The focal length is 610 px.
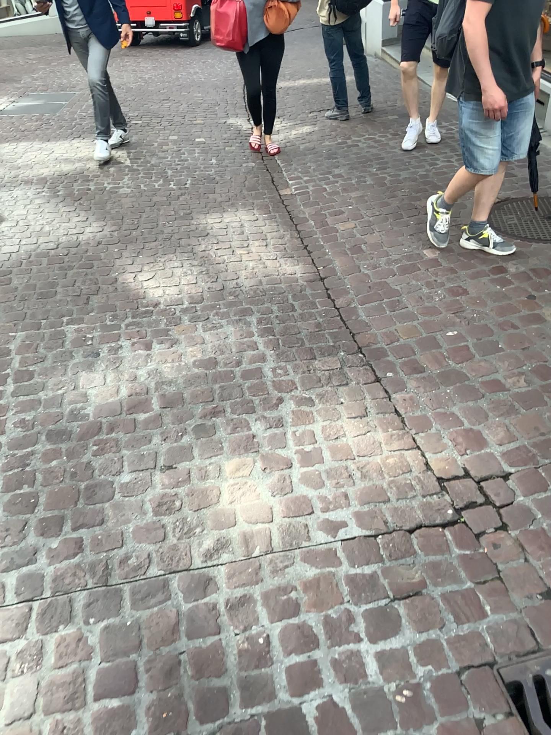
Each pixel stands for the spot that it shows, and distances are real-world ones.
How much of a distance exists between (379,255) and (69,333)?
5.33 ft

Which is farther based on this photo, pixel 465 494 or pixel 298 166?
pixel 298 166

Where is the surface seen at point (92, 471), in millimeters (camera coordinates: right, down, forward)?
(-598, 365, 2002)

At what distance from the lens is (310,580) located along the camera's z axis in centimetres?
164

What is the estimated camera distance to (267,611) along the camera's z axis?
5.13 feet

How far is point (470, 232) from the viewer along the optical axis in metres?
3.28

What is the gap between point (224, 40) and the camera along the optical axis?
450 cm

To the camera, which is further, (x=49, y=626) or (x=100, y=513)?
(x=100, y=513)

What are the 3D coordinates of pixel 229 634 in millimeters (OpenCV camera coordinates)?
(-111, 681, 1514)

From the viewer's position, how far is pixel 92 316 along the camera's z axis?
9.34 ft

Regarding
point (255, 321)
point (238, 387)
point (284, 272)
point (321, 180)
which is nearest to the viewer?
point (238, 387)

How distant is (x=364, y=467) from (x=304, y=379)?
53cm

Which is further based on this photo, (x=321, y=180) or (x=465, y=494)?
(x=321, y=180)

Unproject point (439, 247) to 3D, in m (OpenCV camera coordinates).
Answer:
(0.87, -0.60, 3.23)

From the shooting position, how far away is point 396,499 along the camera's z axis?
6.14 feet

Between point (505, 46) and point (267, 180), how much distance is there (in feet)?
6.99

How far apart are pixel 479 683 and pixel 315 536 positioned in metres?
0.55

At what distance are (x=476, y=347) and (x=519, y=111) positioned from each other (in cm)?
114

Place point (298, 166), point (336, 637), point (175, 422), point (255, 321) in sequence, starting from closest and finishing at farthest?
1. point (336, 637)
2. point (175, 422)
3. point (255, 321)
4. point (298, 166)

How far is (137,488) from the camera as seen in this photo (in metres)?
1.93

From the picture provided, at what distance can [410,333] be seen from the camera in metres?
2.63

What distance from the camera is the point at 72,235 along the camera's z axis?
12.0 feet

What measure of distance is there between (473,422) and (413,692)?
99 centimetres
